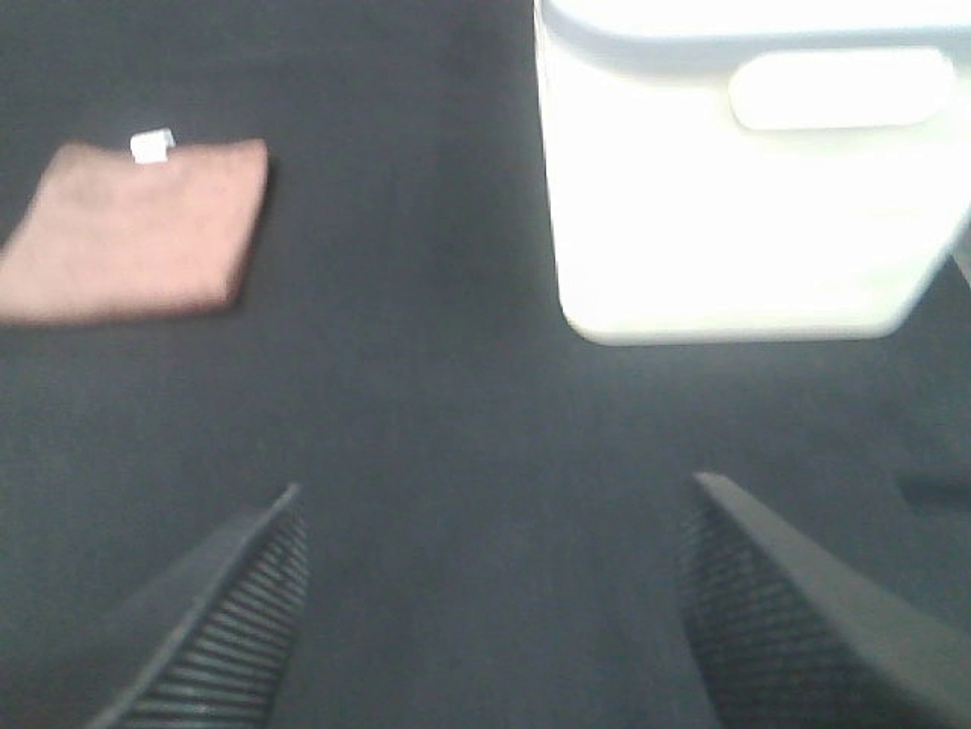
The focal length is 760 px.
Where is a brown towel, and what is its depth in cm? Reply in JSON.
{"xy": [119, 239], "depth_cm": 54.5}
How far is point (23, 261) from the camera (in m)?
0.533
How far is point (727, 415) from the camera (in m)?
0.443
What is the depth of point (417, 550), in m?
0.393
